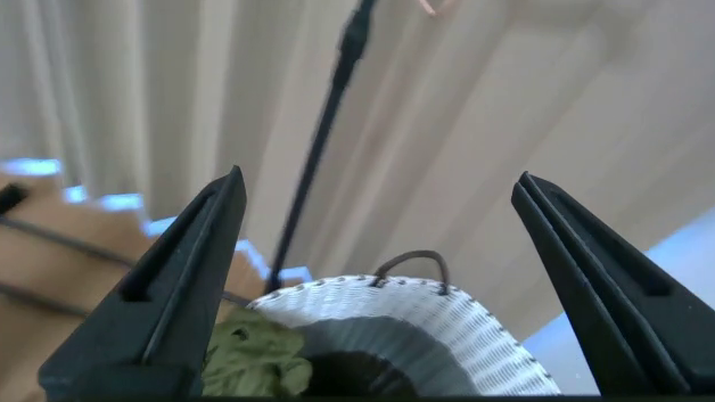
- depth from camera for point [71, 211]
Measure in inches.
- 39 in
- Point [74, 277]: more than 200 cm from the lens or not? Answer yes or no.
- No
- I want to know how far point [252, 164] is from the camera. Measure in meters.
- 0.91 m
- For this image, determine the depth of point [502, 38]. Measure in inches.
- 26 in
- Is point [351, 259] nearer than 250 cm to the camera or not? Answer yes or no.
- Yes
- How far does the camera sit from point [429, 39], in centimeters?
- 67 cm
